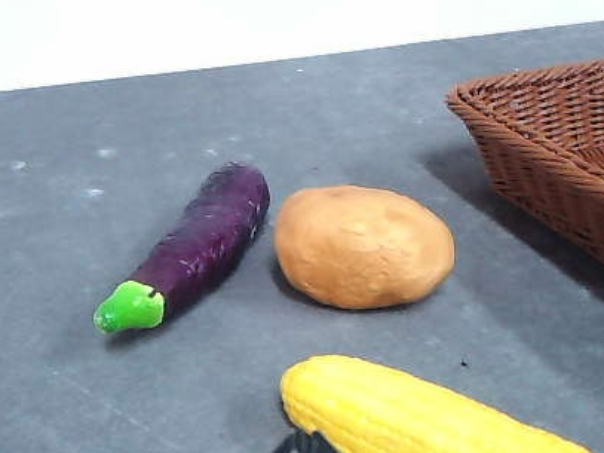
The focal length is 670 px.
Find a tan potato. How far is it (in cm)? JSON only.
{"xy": [358, 248], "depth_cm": 32.2}
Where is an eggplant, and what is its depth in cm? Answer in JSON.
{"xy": [220, 226], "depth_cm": 36.7}
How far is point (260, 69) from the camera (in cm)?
70.2
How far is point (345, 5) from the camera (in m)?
0.72
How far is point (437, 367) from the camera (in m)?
0.31
